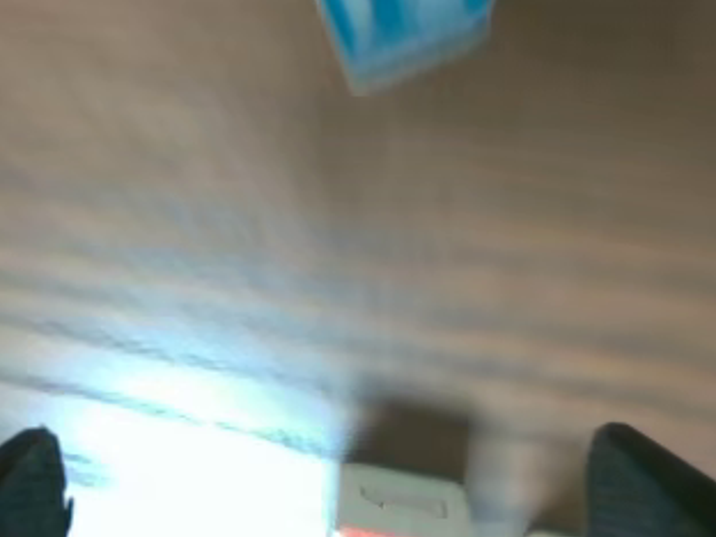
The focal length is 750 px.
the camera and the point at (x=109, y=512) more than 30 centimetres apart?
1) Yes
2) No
2) No
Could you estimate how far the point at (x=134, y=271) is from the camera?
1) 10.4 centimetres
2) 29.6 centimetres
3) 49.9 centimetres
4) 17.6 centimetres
4) 17.6 centimetres
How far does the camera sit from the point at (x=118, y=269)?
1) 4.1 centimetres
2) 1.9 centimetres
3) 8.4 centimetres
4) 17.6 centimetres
4) 17.6 centimetres
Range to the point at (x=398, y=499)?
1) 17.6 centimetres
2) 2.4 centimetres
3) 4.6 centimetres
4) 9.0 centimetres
1) 17.6 centimetres
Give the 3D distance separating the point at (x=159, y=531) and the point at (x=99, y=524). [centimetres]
1.5 centimetres
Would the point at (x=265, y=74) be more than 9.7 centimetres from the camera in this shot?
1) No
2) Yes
2) Yes
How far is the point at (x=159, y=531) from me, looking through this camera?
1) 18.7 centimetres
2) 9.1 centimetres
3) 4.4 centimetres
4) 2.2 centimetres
1) 18.7 centimetres
